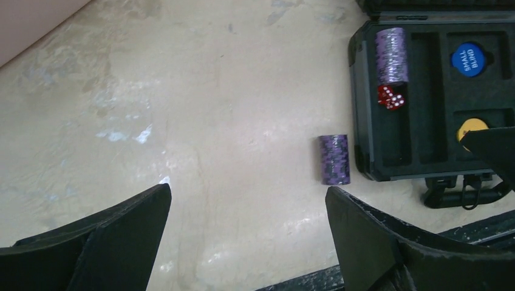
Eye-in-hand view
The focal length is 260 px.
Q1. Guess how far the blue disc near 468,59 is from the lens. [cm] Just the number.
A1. 37.0

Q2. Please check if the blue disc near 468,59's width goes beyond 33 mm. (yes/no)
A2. yes

